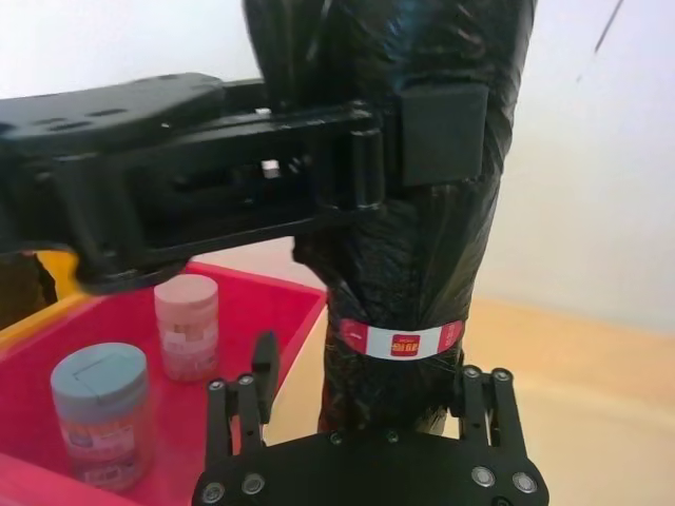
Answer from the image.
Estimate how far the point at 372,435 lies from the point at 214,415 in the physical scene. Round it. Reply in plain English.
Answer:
Somewhere around 5cm.
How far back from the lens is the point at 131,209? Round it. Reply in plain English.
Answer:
About 8cm.
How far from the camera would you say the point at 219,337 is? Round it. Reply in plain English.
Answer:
Its depth is about 41cm.
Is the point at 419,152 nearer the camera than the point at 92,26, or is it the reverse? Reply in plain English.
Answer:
Should be the point at 419,152.
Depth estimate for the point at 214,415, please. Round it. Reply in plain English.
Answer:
Roughly 12cm from the viewpoint.
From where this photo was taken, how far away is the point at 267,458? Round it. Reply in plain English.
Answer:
Somewhere near 9cm.
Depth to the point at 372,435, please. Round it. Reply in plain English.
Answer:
The camera is 10cm from the point at 372,435.
